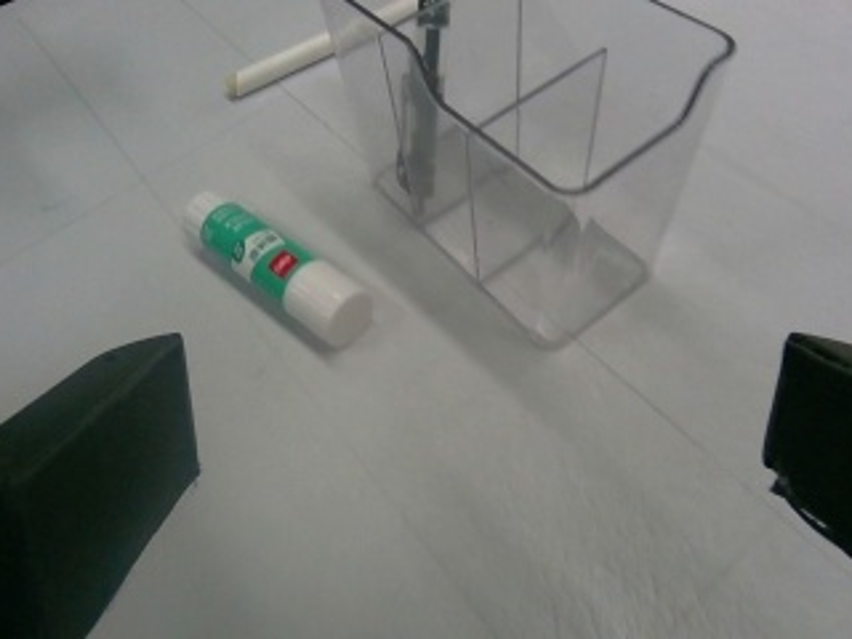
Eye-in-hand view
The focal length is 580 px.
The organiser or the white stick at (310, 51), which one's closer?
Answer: The organiser
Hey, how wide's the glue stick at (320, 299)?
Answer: 24 mm
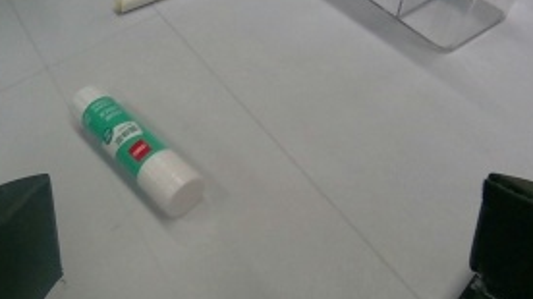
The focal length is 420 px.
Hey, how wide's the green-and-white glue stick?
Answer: 23 mm
